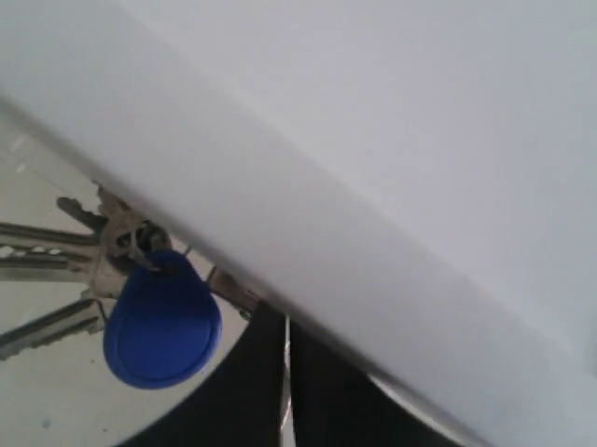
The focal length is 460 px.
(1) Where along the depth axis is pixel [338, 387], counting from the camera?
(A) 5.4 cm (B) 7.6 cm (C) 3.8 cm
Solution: (B) 7.6 cm
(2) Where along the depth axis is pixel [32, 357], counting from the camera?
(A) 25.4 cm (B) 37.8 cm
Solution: (A) 25.4 cm
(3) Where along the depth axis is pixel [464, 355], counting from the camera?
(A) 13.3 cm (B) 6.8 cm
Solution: (B) 6.8 cm
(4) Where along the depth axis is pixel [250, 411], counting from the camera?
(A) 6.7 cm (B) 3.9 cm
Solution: (A) 6.7 cm
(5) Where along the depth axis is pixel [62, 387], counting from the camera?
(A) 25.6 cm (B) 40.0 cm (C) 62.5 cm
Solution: (A) 25.6 cm
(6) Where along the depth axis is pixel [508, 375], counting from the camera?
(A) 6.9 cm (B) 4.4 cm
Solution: (A) 6.9 cm
